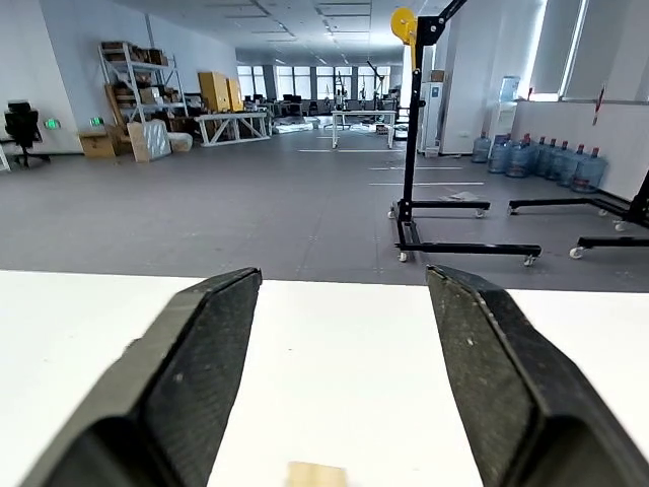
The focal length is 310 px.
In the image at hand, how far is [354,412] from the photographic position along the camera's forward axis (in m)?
0.24

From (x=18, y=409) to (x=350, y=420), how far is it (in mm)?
268

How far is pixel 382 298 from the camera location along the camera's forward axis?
1.188 feet

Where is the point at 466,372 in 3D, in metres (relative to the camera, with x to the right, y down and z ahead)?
(0.032, 0.028, 0.075)

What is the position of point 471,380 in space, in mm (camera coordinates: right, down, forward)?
(32, 29, 73)

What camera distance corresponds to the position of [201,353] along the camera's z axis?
0.213 feet

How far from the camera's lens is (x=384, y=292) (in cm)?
37.4

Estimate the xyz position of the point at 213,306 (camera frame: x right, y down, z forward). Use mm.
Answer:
(-28, 11, 71)

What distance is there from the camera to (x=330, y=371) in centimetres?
27.2

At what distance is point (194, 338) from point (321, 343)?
249 millimetres

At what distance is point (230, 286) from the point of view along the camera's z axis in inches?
3.16

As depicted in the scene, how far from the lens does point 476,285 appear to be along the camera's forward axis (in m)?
0.08

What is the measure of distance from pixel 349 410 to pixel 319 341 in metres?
0.08

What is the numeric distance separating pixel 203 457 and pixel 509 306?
73 millimetres

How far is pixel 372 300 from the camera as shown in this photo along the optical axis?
0.36m

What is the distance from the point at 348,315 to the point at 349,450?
0.14 meters

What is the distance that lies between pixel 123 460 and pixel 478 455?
0.07 meters

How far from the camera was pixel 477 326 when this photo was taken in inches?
2.73
